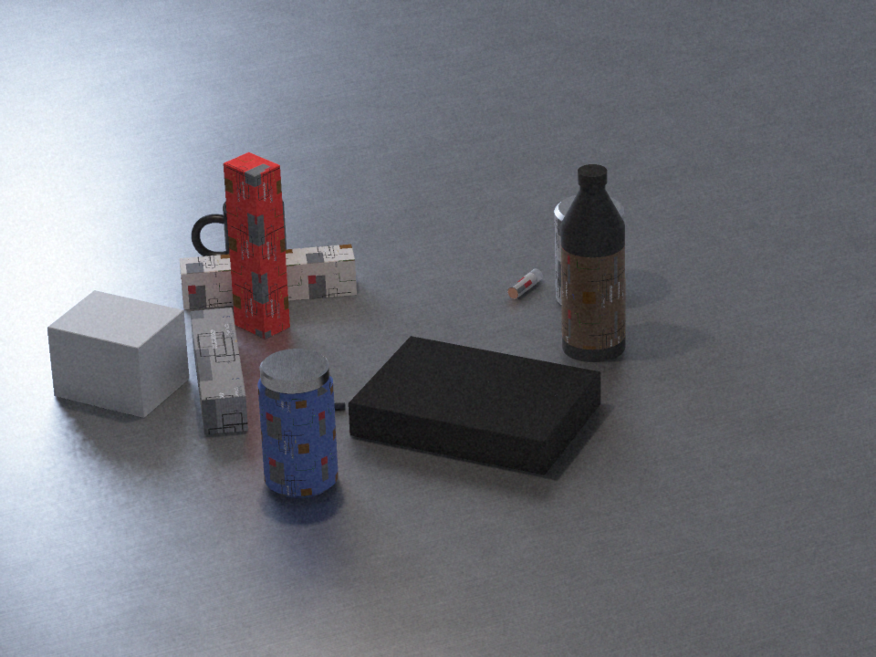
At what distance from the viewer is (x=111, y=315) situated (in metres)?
3.118

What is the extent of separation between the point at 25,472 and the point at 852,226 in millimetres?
996

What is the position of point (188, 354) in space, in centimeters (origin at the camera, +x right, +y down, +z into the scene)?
(-26.2, 2.7, 320.9)

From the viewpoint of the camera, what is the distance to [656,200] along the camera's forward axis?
3.496 m

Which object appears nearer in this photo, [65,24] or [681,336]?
[681,336]

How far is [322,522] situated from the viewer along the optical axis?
2910 millimetres

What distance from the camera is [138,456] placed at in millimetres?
3029

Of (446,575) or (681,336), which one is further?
(681,336)

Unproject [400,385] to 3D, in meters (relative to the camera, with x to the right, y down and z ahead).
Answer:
(-0.038, 0.057, 3.060)

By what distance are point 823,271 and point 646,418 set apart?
372 mm

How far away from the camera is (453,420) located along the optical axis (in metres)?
2.996

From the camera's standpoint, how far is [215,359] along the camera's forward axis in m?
3.113

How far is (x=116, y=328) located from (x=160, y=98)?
753 millimetres

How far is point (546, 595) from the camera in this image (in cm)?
278.9

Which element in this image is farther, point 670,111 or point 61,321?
point 670,111

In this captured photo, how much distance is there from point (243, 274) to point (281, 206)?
0.088 m

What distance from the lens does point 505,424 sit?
9.793ft
